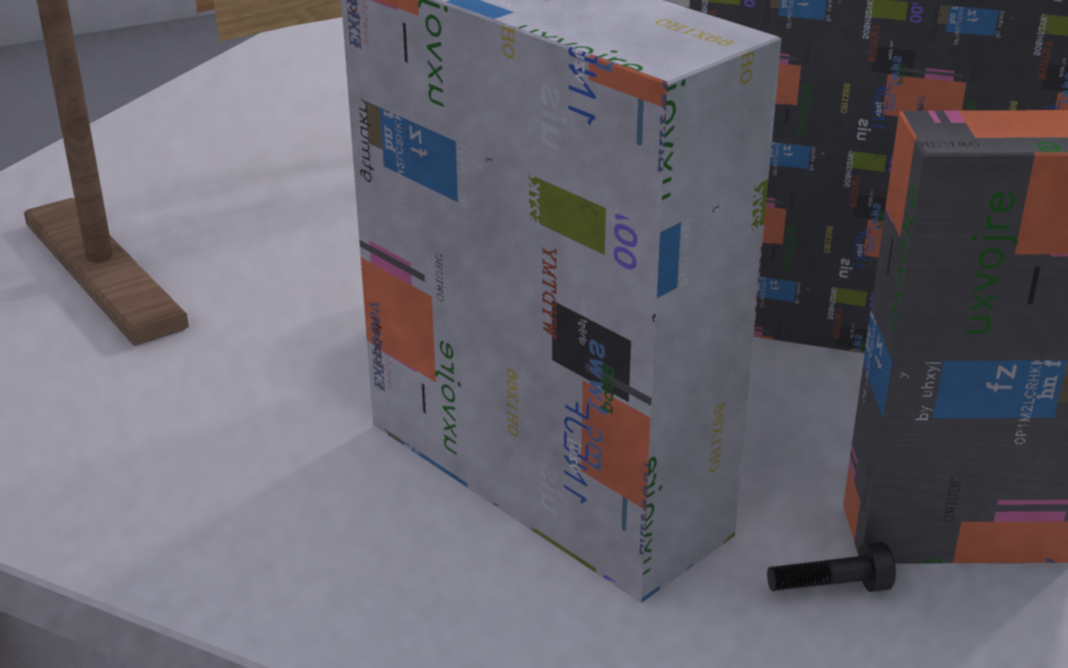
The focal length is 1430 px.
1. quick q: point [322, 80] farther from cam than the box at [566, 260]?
Yes.
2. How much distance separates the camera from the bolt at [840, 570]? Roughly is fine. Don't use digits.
Fifty-five centimetres.
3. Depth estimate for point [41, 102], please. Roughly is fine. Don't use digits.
Three hundred seven centimetres.
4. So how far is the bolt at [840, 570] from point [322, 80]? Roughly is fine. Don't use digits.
Sixty centimetres.
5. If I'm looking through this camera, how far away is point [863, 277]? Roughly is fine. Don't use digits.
Sixty-nine centimetres.
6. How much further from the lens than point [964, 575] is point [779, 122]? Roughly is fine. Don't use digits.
Nine centimetres.
